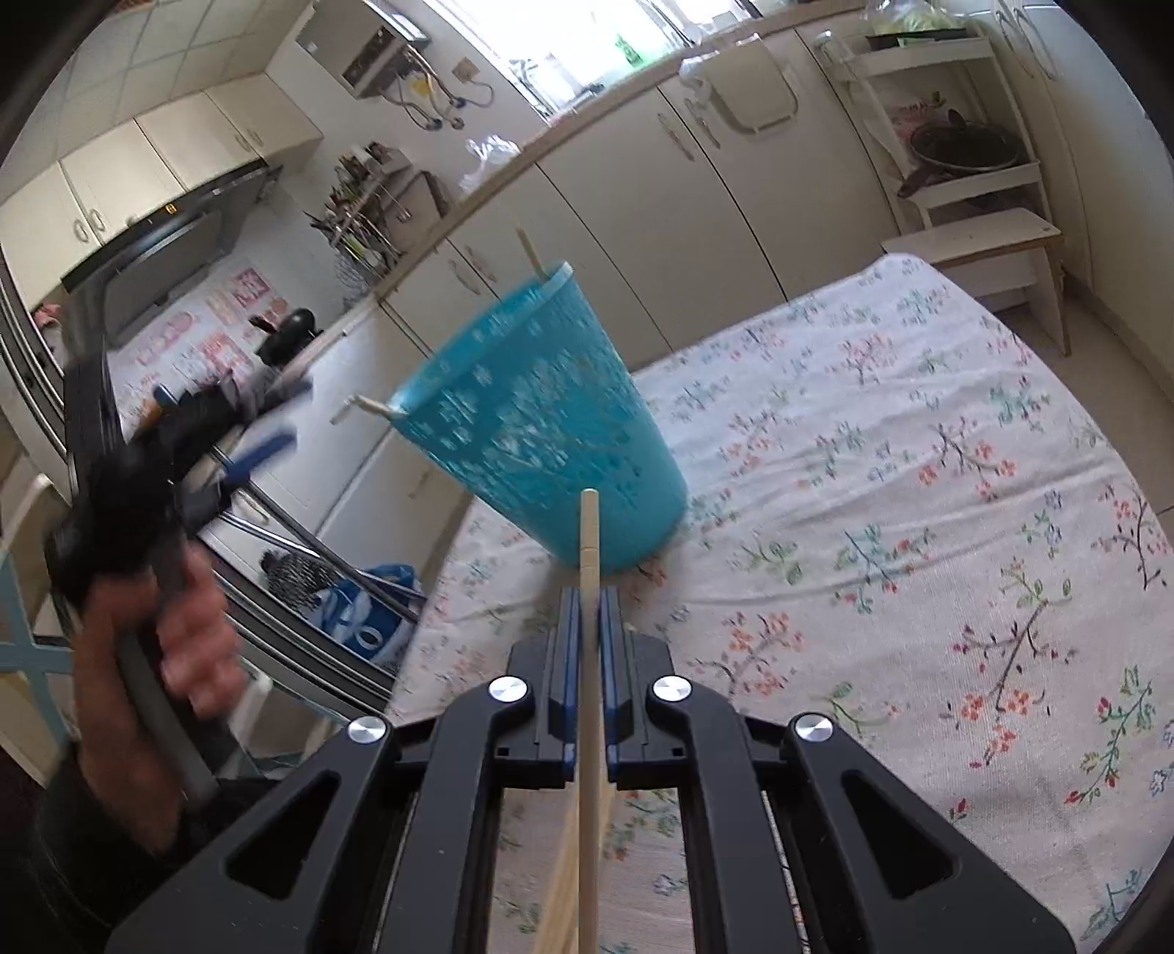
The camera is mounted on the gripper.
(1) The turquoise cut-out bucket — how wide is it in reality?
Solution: about 10.5 cm
